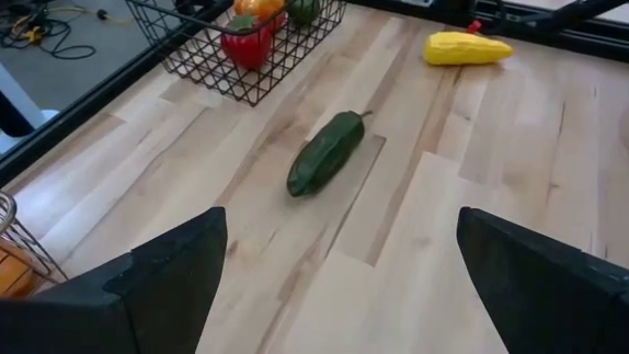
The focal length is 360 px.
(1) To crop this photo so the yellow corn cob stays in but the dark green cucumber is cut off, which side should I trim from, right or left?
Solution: left
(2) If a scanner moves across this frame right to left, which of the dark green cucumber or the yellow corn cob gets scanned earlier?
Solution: the yellow corn cob
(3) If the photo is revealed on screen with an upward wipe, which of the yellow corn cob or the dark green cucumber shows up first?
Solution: the dark green cucumber
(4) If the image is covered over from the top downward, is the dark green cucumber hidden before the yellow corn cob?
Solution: no
